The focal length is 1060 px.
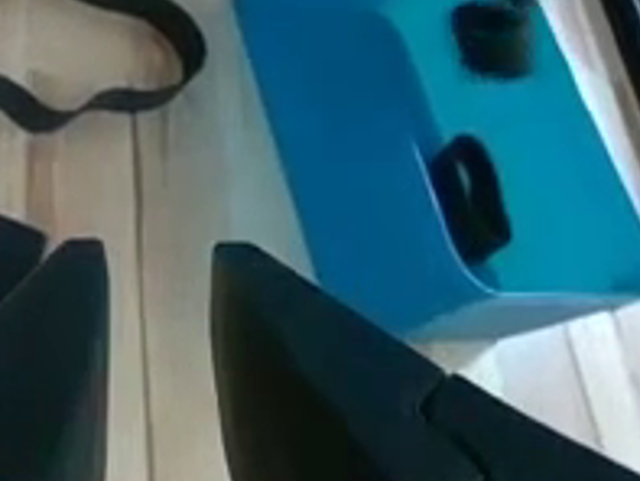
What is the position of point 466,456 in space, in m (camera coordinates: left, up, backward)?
(-0.008, -0.013, -0.070)

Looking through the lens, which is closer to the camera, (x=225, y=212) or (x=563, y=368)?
(x=225, y=212)

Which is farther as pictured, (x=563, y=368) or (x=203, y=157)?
(x=563, y=368)

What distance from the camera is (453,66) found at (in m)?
0.52

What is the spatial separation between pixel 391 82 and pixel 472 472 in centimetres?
32.7

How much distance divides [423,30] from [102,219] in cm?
22.9

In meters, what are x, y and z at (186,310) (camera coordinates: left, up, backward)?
(0.046, -0.024, -0.370)

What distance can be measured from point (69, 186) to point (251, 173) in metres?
0.09

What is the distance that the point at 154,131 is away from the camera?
1.300 ft

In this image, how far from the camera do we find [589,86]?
2.118 ft

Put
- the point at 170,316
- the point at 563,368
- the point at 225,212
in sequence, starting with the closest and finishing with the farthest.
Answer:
1. the point at 170,316
2. the point at 225,212
3. the point at 563,368

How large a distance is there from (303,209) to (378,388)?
1.147 feet

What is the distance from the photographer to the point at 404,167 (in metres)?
0.38

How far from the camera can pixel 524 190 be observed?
0.49 m

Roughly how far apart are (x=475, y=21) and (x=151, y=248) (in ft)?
0.53

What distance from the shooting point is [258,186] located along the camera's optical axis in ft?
1.38

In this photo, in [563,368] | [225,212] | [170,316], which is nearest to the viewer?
[170,316]

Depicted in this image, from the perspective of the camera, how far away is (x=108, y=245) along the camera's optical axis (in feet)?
1.17

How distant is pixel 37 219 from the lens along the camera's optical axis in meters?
0.34

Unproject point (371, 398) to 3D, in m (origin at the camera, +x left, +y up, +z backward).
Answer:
(-0.003, -0.011, -0.077)

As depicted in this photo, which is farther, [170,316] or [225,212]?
[225,212]

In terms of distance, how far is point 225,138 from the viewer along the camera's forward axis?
421 millimetres

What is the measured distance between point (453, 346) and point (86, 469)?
38.9 cm
